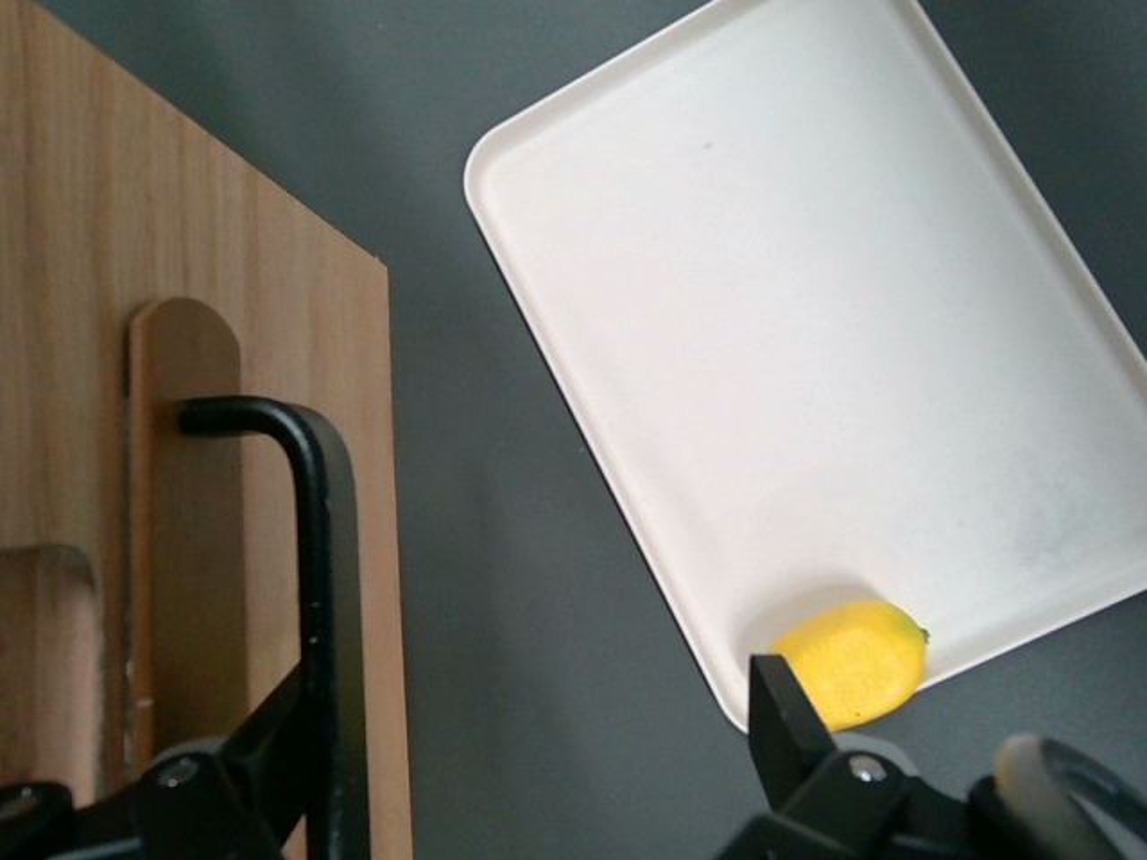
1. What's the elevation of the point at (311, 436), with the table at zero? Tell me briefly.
It's 26.5cm up.
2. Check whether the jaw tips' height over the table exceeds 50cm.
No.
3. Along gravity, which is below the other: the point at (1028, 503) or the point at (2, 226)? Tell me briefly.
It's the point at (1028, 503).
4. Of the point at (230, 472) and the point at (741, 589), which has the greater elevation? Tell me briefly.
The point at (230, 472) is higher.
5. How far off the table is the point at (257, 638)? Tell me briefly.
It's 24.1cm up.
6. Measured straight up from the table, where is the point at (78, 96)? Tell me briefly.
Its height is 27.3cm.
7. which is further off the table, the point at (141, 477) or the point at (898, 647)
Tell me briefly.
The point at (141, 477) is higher.
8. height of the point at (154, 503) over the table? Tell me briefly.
It's 27.1cm up.
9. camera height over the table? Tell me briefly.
The camera is at 39.1cm.
